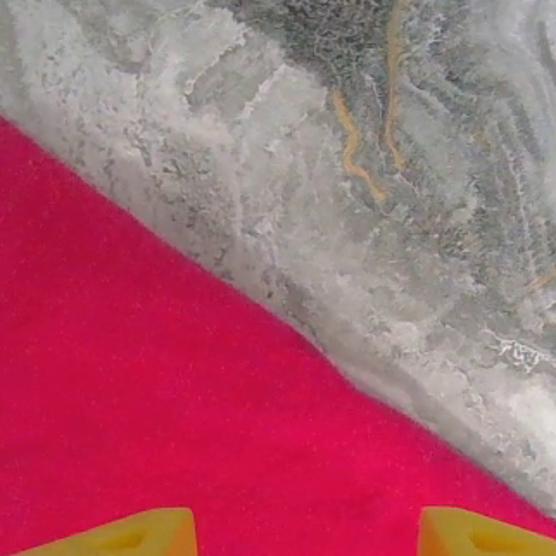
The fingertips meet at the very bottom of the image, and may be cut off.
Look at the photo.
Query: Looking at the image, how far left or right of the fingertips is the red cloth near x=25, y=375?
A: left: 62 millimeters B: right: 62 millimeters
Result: A
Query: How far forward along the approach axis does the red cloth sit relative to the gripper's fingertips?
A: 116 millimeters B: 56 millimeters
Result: B
